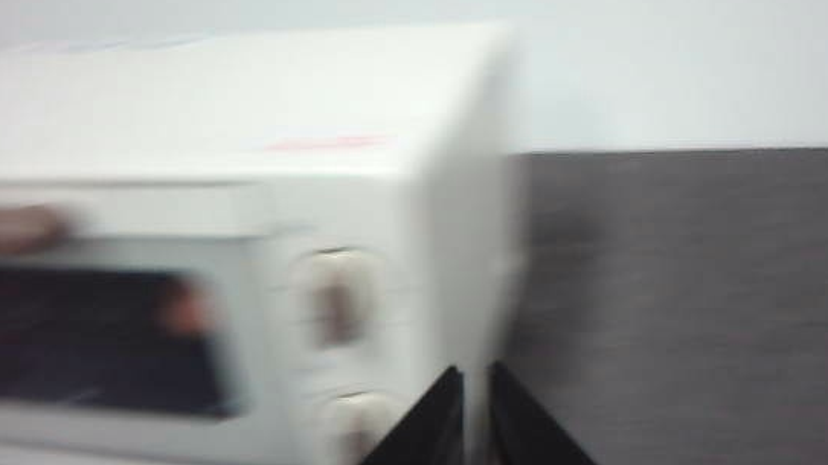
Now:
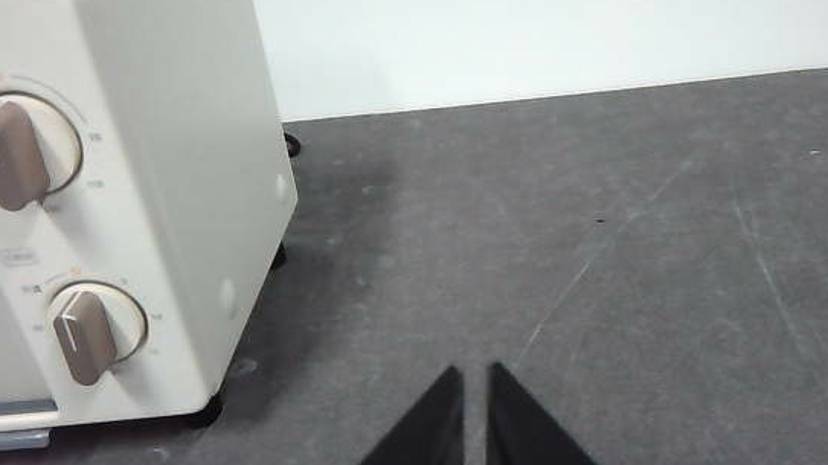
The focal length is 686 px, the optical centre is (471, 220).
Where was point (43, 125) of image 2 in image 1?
[355, 276]
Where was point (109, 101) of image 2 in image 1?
[408, 260]
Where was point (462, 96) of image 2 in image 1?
[679, 140]
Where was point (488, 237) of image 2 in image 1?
[705, 327]
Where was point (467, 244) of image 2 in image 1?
[682, 333]
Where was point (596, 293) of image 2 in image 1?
[825, 423]
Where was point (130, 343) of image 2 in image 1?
hidden
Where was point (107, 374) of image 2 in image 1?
out of view
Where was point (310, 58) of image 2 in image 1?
[530, 94]
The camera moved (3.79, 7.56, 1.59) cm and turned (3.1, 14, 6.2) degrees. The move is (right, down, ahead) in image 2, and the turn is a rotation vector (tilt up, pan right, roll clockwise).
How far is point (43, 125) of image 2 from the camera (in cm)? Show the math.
Match in image 1: (355, 276)
Lens distortion: small
Without the rotation = (355, 276) rotated by (-3.1, -14, -6.2) degrees = (180, 342)
Shift in y = 342 − 125 = 217 px
Pixels from centre = 342 − 220 = 122 px
Depth = (focal length × move down − pixels from centre × move ahead) / shift = (686 × 7.56 − 122 × 1.59) / 217 = (5186.16 − 193.98) / 217 = 4992.18 / 217 = 23.0 cm
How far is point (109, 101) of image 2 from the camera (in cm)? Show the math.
Match in image 1: (408, 260)
Lens distortion: small
Without the rotation = (408, 260) rotated by (-3.1, -14, -6.2) degrees = (238, 317)
Shift in y = 317 − 101 = 216 px
Pixels from centre = 317 − 220 = 97 px
Depth = (focal length × move down − pixels from centre × move ahead) / shift = (686 × 7.56 − 97 × 1.59) / 216 = (5186.16 − 154.23) / 216 = 5031.93 / 216 = 23.3 cm
